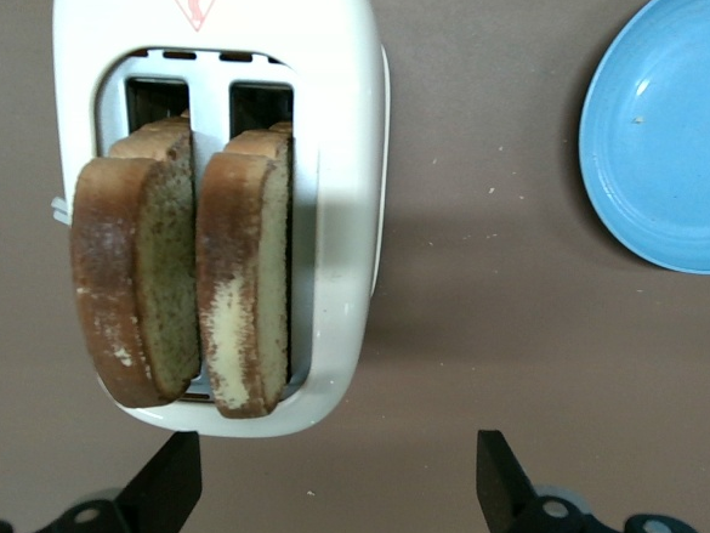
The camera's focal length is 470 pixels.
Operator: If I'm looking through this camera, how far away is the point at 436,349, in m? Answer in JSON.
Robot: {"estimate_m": 0.375}
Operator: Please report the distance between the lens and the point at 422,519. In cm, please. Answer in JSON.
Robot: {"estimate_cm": 42.0}
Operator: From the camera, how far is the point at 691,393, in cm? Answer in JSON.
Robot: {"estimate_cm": 37.1}
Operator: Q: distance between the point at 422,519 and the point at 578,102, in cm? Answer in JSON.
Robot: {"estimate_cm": 36.8}
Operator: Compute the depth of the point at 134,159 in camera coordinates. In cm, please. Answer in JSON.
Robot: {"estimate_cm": 15.3}
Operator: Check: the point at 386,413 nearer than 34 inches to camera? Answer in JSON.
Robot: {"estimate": true}
